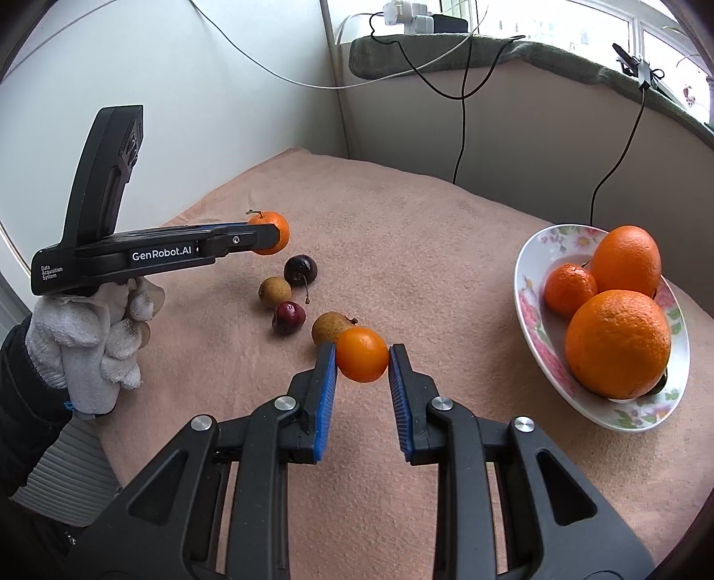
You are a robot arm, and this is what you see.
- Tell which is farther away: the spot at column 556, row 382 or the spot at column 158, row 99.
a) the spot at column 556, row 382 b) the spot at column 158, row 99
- b)
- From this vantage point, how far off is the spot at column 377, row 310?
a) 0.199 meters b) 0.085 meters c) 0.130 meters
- a)
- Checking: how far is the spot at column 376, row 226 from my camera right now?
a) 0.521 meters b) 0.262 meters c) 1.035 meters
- b)
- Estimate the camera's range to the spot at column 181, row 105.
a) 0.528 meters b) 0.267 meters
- b)
